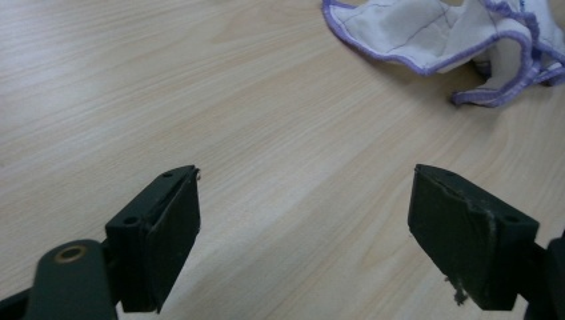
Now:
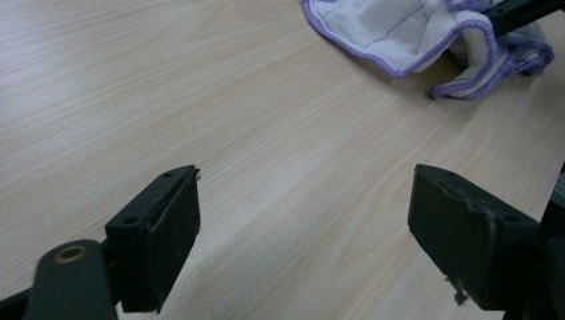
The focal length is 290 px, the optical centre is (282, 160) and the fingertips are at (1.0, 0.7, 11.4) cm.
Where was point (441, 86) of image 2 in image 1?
[464, 92]
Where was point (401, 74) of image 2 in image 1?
[427, 71]
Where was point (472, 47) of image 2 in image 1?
[496, 55]
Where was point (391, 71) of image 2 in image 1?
[415, 68]
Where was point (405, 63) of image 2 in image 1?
[431, 62]
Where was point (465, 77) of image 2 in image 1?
[489, 86]
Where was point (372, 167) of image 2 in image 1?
[392, 172]
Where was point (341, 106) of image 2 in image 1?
[362, 110]
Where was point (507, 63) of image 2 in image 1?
[531, 70]
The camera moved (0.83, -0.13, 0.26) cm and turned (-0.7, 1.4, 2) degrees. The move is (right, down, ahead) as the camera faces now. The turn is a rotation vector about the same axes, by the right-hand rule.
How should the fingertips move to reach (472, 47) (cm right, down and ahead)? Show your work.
Match in image 1: (496, 55)
Lens distortion: small
With the camera's turn undone = (496, 55) rotated by (0.7, -1.4, -2) degrees = (482, 46)
Disparity in x = 482 - 472 = 10 px
Pixels from centre = 482 - 282 = 200 px
Depth = (focal length · move right - pixels from centre · move ahead) / disparity = (290 · 0.83 - 200 · 0.26) / 10 = (240.7 - 52) / 10 = 188.7 / 10 = 18.9 cm
Right of the camera = (x - centre x) · depth / focal length = (472 - 282) · 18.9 / 290 = 12.4 cm
Down from the camera = (y - centre y) · depth / focal length = (47 - 160) · 18.9 / 290 = -7.4 cm
Offset = (right, down, depth) - fingertips = (12.4, -7.4, 18.9) - (1.0, 0.7, 11.4) = (11.4, -8.1, 7.5) cm
Is that point where the fingertips would close? no
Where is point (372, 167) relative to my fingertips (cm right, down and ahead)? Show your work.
Match in image 1: (392, 172)
Lens distortion: small
With the camera's turn undone = (392, 172) rotated by (0.7, -1.4, -2) degrees = (384, 165)
Disparity in x = 384 - 372 = 12 px
Pixels from centre = 384 - 282 = 102 px
Depth = (focal length · move right - pixels from centre · move ahead) / disparity = (290 · 0.83 - 102 · 0.26) / 12 = (240.7 - 26.52) / 12 = 214.18 / 12 = 17.8 cm
Right of the camera = (x - centre x) · depth / focal length = (372 - 282) · 17.8 / 290 = 5.5 cm
Down from the camera = (y - centre y) · depth / focal length = (167 - 160) · 17.8 / 290 = 0.4 cm
Offset = (right, down, depth) - fingertips = (5.5, 0.4, 17.8) - (1.0, 0.7, 11.4) = (4.5, -0.3, 6.4) cm
Is that point where the fingertips would close? no
